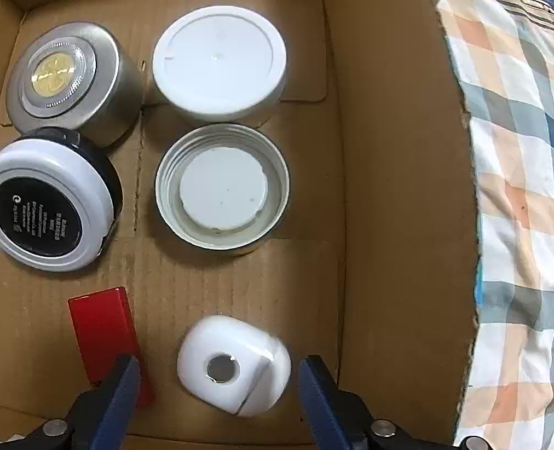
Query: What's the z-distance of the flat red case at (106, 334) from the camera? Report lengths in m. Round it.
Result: 0.17 meters
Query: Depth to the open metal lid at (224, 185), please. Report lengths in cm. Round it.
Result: 17 centimeters
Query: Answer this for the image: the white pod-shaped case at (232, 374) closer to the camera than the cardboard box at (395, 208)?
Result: No
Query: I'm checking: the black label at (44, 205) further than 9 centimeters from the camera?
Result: Yes
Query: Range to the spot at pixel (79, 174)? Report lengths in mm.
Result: 130 millimeters
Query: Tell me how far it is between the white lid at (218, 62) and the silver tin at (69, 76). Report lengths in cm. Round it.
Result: 8 centimeters
